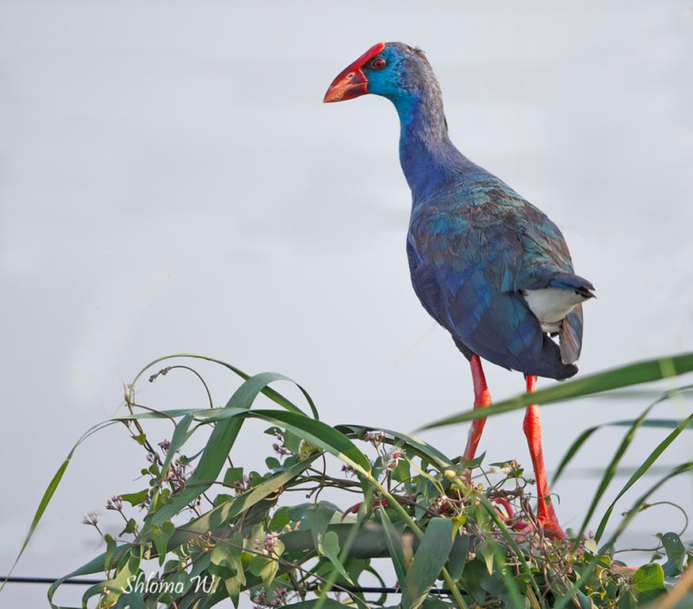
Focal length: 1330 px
Q1. Give me the depth of the purple swamphen located at [475, 248]. [cm] Leave out the unit.
A1. 108.2

Q2. How far into the scene is the spot at pixel [458, 239], counting from the camera in cm? Leave out the unit.
A2. 109.8

Q3. Measure the straight-line distance from the spot at pixel [477, 238] to the spot at pixel [438, 307]. [cm] Leave out the unit.
A3. 7.0

Q4. how far between the purple swamphen located at [475, 248] and the spot at pixel [543, 366]
[cm] Leave out the unit.
A4. 12.0

Q5. is the spot at pixel [438, 307] closer than 240 cm to the camera
A5. Yes

Q6. How far does the camera sit from the spot at pixel [477, 238] in cm? Leave out the unit.
A6. 108.7

Q7. In this photo, does the spot at pixel [543, 366] lie less than 200 cm from the point the shot was taken from?
A7. Yes

